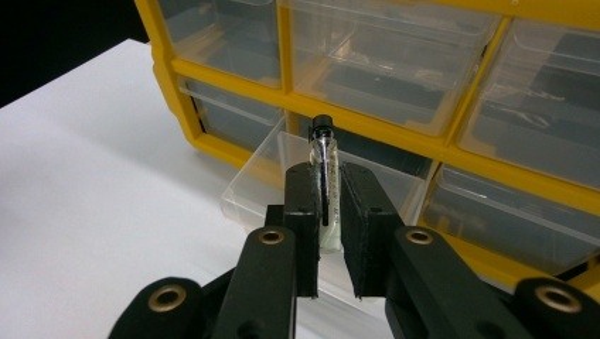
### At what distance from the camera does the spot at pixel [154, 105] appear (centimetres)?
It's roughly 42.9 centimetres from the lens.

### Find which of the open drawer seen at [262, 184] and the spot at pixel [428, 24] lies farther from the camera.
That's the open drawer seen at [262, 184].

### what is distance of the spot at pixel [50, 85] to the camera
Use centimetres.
It's roughly 46.8 centimetres from the lens.

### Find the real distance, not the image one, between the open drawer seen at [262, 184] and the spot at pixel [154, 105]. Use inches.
That's roughly 11.1 inches.

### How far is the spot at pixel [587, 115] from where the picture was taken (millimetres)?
About 148 millimetres from the camera.

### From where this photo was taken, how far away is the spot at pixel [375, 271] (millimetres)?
Looks like 73 millimetres.

